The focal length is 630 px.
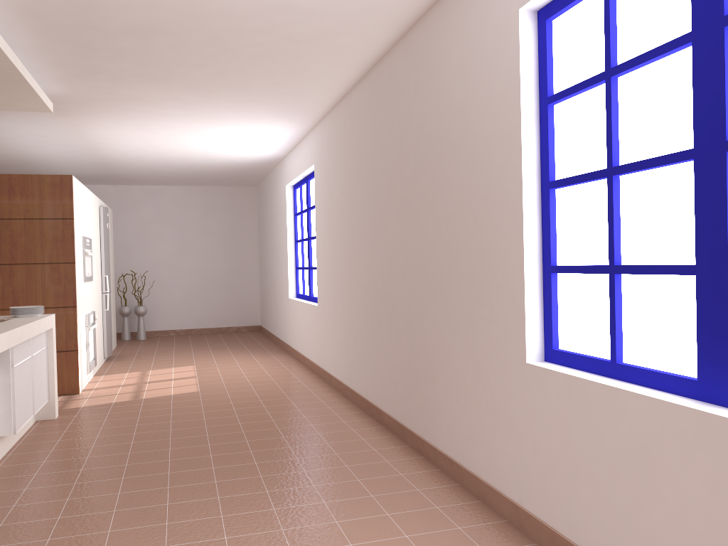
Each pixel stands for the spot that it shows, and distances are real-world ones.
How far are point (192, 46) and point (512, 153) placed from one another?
7.52ft

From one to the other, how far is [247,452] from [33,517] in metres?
1.23

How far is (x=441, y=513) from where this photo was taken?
9.28 feet

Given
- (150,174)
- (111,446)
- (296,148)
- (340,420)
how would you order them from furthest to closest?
(150,174), (296,148), (340,420), (111,446)

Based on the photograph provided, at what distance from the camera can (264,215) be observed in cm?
1008

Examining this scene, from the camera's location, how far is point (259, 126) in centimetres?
617

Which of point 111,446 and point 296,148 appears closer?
point 111,446

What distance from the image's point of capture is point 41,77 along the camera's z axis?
4438 millimetres

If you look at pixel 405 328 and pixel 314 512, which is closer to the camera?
pixel 314 512

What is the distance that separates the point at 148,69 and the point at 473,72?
2.46 metres

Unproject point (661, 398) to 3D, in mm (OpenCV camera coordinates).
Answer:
(880, 371, 1866)

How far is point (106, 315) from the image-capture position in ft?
25.4

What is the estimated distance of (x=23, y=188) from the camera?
5614 mm

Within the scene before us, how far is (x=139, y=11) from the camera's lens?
132 inches

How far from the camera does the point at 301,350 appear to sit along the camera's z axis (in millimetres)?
7338

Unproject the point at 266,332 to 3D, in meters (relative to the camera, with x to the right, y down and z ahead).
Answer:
(-1.55, 0.95, 10.07)

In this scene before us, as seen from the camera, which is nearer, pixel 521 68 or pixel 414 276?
pixel 521 68

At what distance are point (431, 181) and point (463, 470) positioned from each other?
5.01 feet

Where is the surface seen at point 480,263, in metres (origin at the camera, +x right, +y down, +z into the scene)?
(0.54, -0.04, 2.93)

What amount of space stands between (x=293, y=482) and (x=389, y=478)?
506 millimetres

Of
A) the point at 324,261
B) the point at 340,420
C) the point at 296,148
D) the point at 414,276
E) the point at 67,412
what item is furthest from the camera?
the point at 296,148

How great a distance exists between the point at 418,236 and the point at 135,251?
25.6 ft

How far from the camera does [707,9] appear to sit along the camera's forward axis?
1.76m
